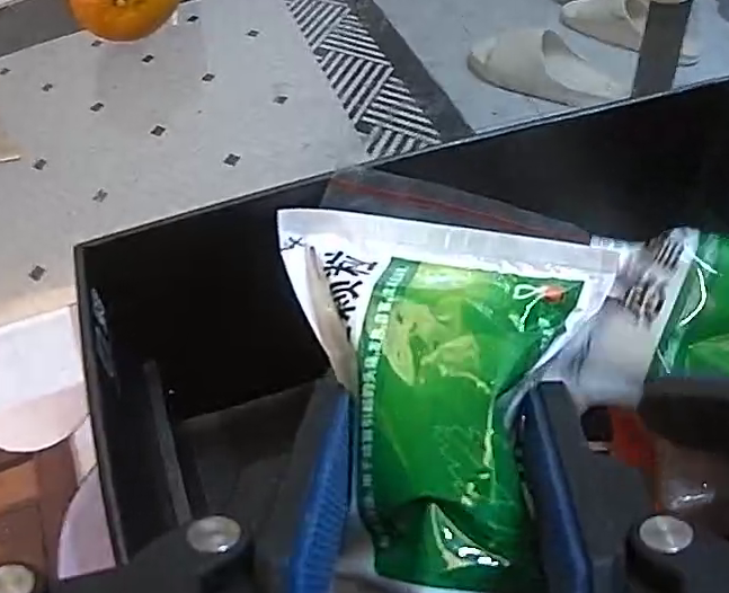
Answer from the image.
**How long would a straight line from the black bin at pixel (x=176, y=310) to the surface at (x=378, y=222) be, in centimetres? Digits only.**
5.0

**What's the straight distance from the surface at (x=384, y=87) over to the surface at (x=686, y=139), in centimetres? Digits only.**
15.6

